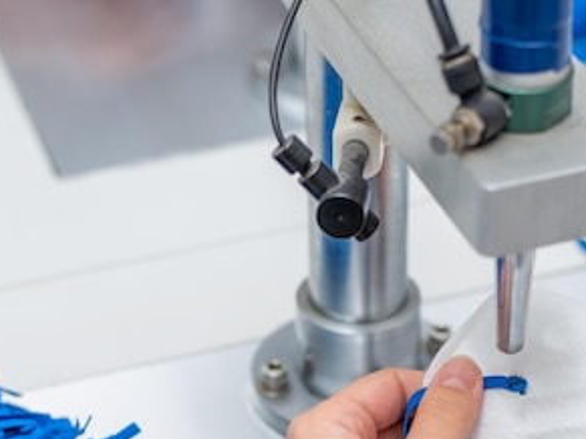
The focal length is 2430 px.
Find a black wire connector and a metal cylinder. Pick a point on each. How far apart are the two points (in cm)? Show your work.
Black wire connector: pixel (333, 188), depth ~ 99.8 cm
Metal cylinder: pixel (353, 260), depth ~ 120.8 cm
Offset in the image plane ~ 1.8 cm
Depth offset = 120.8 - 99.8 = 21.0 cm
Distance = sqrt(offset in the image plane**2 + depth offset**2) = sqrt(1.8**2 + 21.0**2) = 21.1 cm
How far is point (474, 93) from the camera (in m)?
0.940
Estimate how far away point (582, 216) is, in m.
0.936
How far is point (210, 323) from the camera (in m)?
1.352
